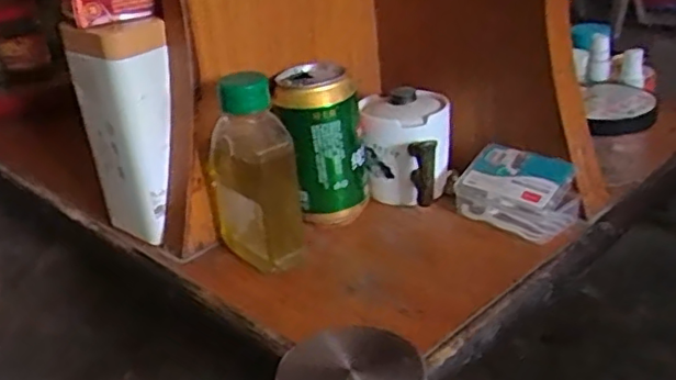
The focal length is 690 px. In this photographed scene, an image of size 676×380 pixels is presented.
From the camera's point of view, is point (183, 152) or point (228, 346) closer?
point (183, 152)

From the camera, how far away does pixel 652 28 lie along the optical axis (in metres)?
1.263

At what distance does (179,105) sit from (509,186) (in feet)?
0.806

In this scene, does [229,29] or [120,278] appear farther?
[120,278]

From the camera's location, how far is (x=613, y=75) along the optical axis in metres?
0.602

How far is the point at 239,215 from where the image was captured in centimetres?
47.6

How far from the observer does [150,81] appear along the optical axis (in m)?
0.483

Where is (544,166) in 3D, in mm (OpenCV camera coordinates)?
(148, -17, 491)

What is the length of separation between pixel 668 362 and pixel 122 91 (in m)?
0.458

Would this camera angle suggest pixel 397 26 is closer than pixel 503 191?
No

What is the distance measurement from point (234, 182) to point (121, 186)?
11.3cm

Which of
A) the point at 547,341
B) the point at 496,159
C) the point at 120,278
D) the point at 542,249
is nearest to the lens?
the point at 542,249

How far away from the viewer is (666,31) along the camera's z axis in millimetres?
1253

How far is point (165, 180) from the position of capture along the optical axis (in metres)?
0.515

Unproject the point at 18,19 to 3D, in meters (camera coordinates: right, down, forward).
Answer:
(-0.424, -0.226, 0.910)

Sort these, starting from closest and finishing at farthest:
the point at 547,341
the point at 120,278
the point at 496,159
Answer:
the point at 496,159 → the point at 547,341 → the point at 120,278

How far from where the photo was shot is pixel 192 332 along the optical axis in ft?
2.075

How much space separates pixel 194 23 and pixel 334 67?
11.1 cm

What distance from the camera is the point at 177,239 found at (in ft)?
1.726

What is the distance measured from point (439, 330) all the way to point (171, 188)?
232 millimetres

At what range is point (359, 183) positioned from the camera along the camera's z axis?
1.718ft

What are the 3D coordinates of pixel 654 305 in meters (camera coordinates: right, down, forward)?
(0.275, 0.101, 0.596)

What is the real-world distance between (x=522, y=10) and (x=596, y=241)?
17.8 centimetres
